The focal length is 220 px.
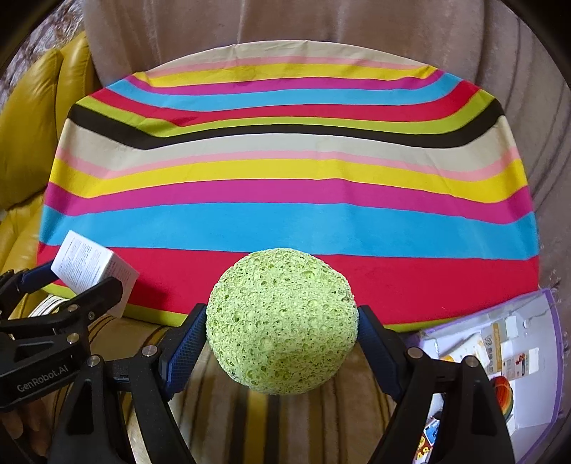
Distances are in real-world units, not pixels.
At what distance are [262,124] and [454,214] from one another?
0.348 meters

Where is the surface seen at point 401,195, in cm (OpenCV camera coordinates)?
(14.8, -6.4, 23.9)

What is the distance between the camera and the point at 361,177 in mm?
258

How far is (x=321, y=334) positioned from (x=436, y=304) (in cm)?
13.9

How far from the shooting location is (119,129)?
30.5 cm

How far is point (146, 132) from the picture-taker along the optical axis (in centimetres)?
34.8

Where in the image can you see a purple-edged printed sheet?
[500, 357]

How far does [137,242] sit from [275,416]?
22.2 centimetres

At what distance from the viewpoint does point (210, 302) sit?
0.109 m

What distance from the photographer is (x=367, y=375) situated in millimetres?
124

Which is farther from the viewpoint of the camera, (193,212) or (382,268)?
(193,212)

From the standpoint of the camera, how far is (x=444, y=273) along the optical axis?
176 millimetres

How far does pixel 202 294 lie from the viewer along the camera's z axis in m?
0.176

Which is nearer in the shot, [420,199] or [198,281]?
[198,281]

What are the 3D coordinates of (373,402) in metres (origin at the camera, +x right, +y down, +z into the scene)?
(0.058, 0.099, 0.105)

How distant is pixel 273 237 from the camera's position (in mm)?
208

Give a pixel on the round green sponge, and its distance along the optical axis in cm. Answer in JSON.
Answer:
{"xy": [281, 321], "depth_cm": 9.7}

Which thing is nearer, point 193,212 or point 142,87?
point 193,212

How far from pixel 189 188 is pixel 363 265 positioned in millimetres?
223
